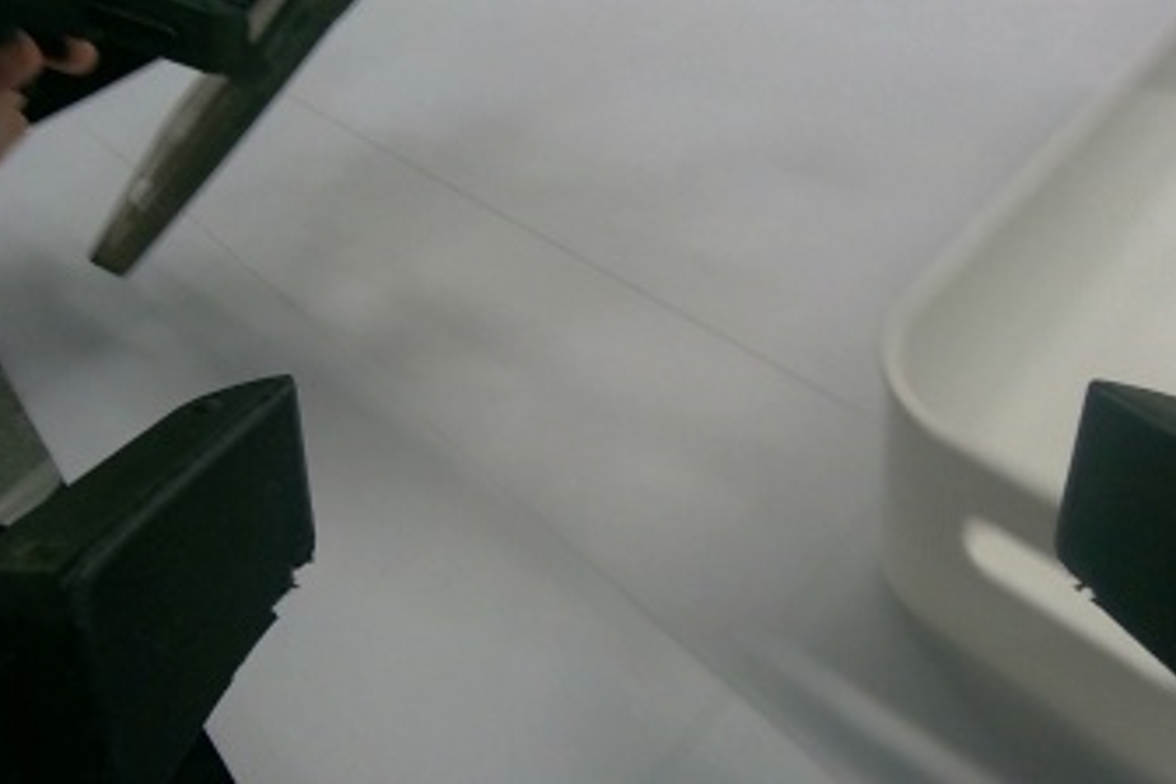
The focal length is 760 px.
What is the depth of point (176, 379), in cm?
32.2
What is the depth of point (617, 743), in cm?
19.9
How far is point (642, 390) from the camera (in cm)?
26.9
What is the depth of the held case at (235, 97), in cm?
25.3
